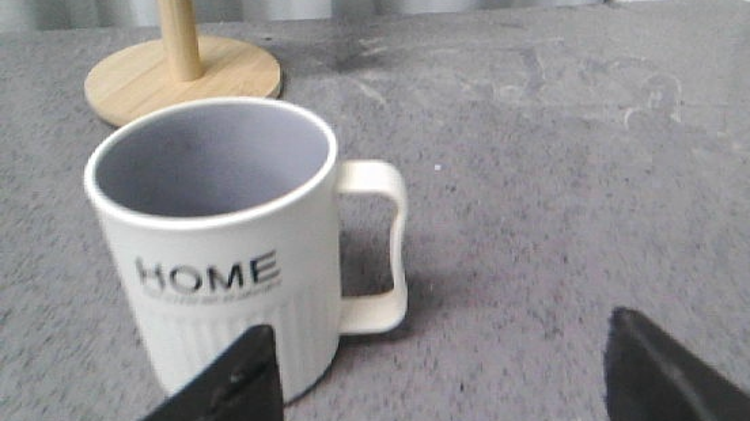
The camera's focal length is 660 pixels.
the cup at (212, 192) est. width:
3.9 in
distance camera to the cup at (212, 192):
10.5 in
